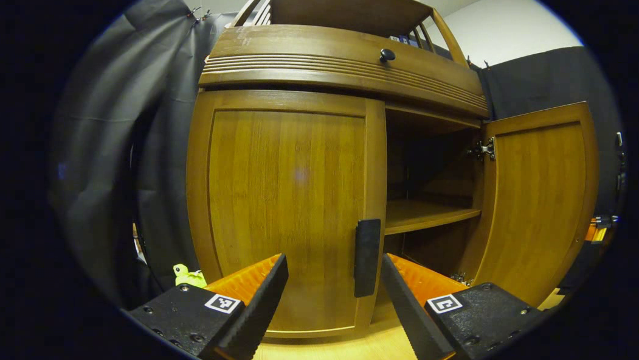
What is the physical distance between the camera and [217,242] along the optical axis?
21.6 centimetres

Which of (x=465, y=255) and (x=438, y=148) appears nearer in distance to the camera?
(x=465, y=255)

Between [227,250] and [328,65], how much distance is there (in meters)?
0.314

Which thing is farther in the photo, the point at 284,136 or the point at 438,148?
the point at 438,148

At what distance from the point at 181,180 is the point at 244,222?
1.743 feet

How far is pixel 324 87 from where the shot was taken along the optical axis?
233 millimetres

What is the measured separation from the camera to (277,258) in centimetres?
14.3

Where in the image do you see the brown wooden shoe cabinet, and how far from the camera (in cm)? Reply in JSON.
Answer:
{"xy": [336, 68], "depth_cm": 22.9}

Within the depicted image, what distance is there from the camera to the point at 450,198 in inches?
16.43

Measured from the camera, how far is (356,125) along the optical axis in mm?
244

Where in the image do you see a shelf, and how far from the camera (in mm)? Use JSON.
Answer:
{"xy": [427, 214], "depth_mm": 338}

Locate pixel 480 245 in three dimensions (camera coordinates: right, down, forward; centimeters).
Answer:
(35.5, 17.9, 30.3)

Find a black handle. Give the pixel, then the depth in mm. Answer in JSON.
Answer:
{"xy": [367, 257], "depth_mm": 219}

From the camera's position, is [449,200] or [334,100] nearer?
[334,100]

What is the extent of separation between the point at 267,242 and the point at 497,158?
0.452 meters

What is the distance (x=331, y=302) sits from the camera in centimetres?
24.7

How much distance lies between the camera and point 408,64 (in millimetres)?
246

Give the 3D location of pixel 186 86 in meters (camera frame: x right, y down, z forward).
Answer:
(-0.540, -0.401, 0.547)

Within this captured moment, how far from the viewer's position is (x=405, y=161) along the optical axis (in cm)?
59.1

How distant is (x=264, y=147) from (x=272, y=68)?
4.88 inches
